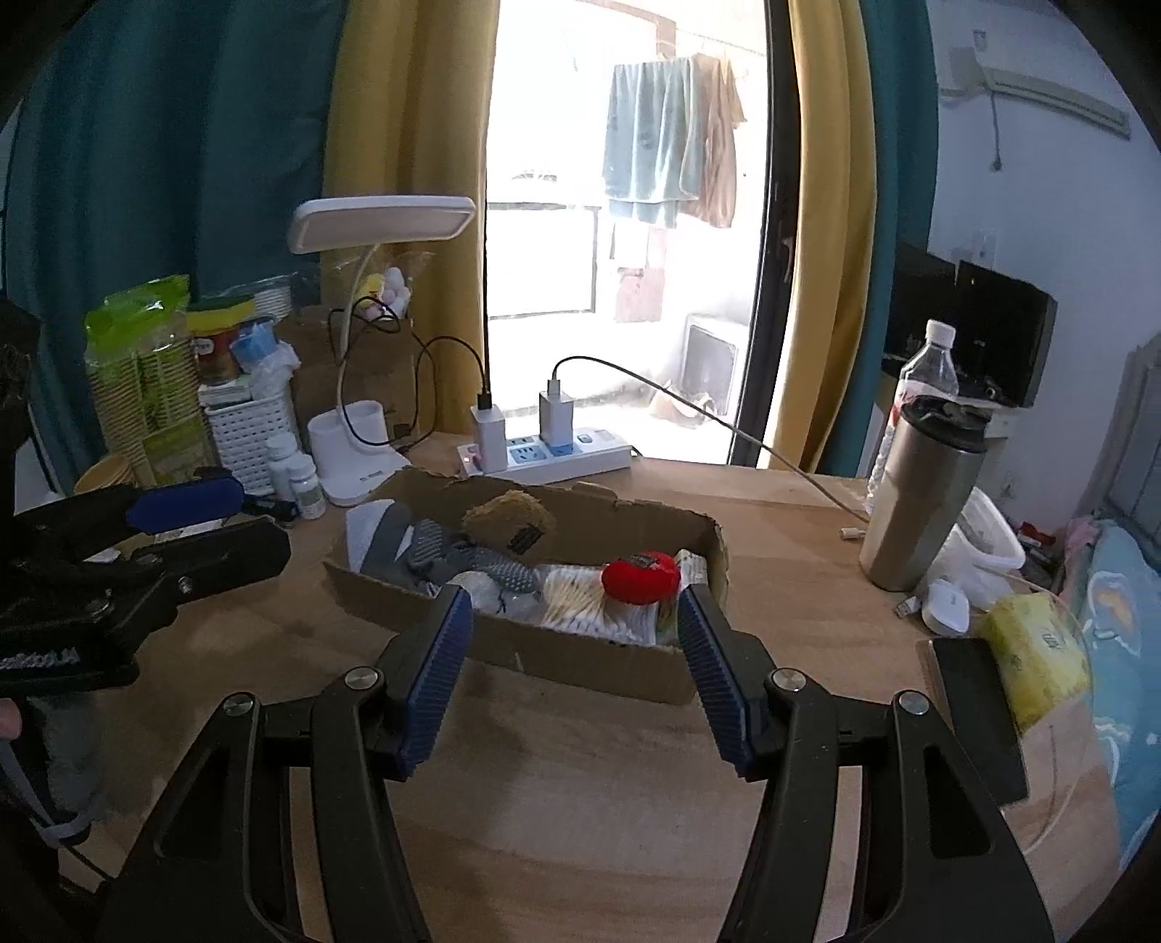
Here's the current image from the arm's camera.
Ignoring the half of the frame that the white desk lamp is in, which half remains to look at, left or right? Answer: Right.
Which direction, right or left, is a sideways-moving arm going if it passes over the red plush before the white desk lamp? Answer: Left.
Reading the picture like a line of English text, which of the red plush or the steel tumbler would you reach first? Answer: The red plush.
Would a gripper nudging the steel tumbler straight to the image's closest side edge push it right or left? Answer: Right.
